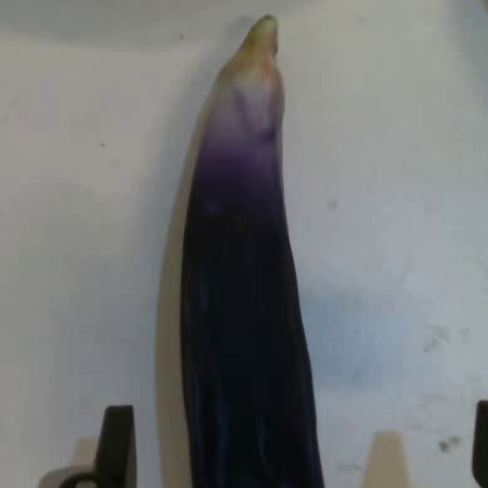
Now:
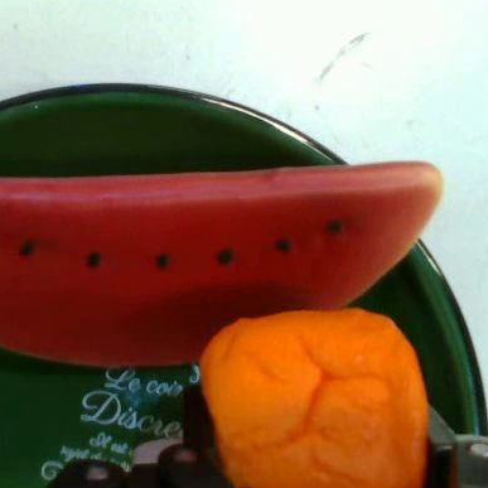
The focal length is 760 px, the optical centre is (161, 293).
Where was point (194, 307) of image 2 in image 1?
out of view
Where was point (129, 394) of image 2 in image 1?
out of view
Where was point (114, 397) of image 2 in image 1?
out of view
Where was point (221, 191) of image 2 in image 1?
out of view
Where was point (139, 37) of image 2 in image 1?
out of view
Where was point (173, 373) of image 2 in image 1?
out of view
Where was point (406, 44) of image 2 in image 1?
out of view
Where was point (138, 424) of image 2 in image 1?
out of view
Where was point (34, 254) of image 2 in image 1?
out of view
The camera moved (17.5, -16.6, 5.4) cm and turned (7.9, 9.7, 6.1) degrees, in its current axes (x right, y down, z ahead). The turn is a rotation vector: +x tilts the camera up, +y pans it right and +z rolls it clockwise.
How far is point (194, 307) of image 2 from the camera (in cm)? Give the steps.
Match in image 1: out of view, so can't triangulate
Estimated depth ≈ 23.0 cm
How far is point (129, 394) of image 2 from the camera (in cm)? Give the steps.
Match in image 1: out of view, so can't triangulate
Estimated depth ≈ 26.2 cm
